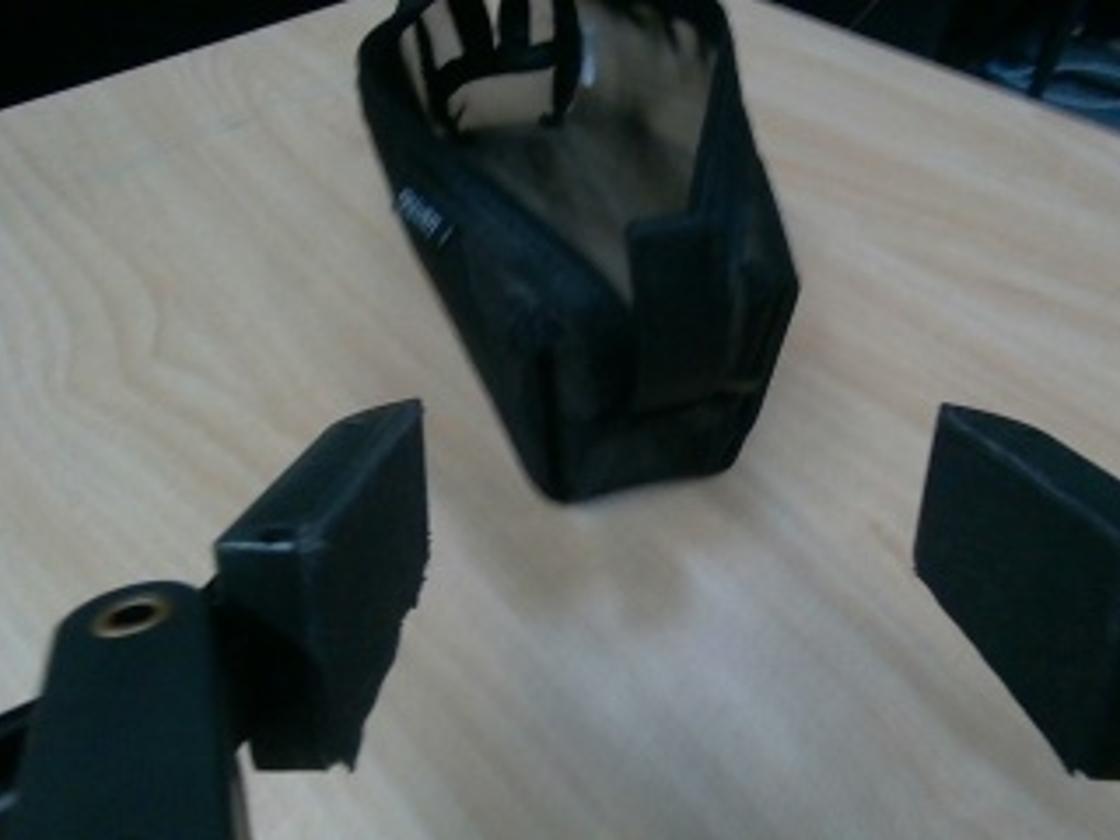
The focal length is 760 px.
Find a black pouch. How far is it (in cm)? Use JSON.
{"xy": [558, 120], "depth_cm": 32.5}
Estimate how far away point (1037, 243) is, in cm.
27.5
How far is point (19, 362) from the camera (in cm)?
23.4
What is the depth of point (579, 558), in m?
0.189
